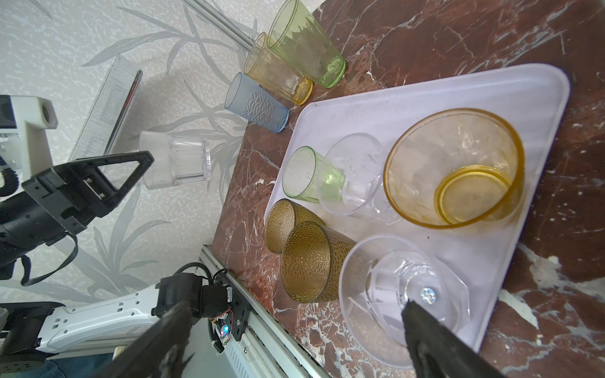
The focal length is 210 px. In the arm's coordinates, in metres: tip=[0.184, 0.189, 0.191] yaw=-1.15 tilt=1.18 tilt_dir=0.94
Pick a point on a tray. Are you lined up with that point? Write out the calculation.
Tray: pixel (524, 92)
Going straight down, the gripper lands at: (443, 309)
Error right in the picture: about 0.111 m
Error up in the picture: about 0.168 m
Picture right, in the arm's axes = (cos(yaw), sin(yaw)) = (cos(-1.15), sin(-1.15)) = (0.408, -0.913)
Picture up, in the arm's axes = (-sin(yaw), cos(yaw)) = (0.913, 0.408)
Move = error right * picture right + error up * picture up = 0.111 * (0.408, -0.913) + 0.168 * (0.913, 0.408) = (0.199, -0.033) m
Target = tip + move = (0.184, 0.189) + (0.199, -0.033) = (0.383, 0.156) m
Distance to move = sqrt(0.199^2 + (-0.033)^2) = 0.202 m
Lined up (within 0.02 m)? 0.202 >= 0.02, so no
